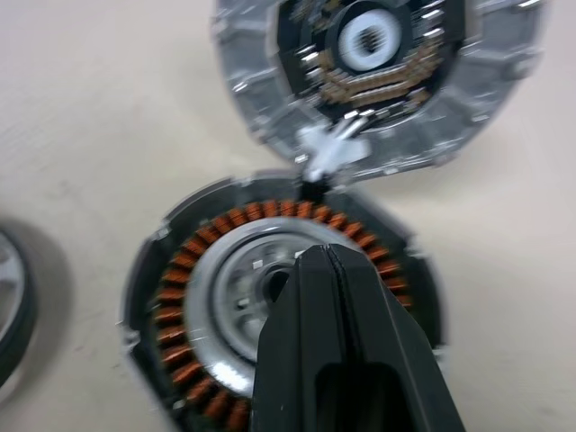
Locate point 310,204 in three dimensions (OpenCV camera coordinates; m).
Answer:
(0.011, -0.004, 0.136)

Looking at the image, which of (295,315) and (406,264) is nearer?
(295,315)

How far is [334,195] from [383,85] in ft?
0.139

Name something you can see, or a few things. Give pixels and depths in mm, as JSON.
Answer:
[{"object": "motor housing", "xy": [226, 298], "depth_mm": 109}]

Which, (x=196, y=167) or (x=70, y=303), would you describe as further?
(x=196, y=167)

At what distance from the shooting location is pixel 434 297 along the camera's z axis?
0.107 metres

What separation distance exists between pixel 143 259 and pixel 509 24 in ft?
0.423

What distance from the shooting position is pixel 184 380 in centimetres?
9.5

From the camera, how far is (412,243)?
0.119 m

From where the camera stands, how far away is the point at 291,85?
12.1 cm

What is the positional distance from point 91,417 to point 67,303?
0.041 m

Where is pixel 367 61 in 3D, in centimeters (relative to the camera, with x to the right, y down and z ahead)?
(2.8, -5.0, 11.6)

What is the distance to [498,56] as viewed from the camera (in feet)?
0.349

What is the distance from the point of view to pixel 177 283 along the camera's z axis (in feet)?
0.371

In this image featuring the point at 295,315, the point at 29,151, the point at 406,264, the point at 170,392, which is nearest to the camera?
the point at 295,315

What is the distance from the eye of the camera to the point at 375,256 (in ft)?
0.402

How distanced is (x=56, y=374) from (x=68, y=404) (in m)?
0.011

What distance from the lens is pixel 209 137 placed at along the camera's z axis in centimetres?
18.6
